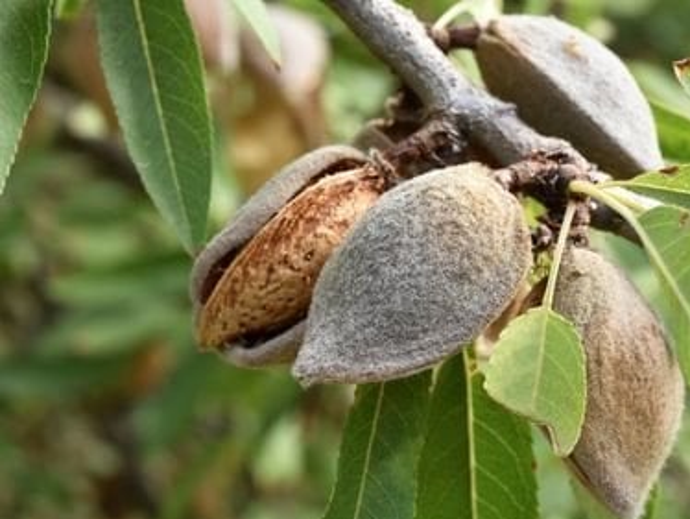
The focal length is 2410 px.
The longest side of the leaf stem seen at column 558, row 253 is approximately 1.5 cm.
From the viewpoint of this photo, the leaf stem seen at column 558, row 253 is 34.6 cm away.
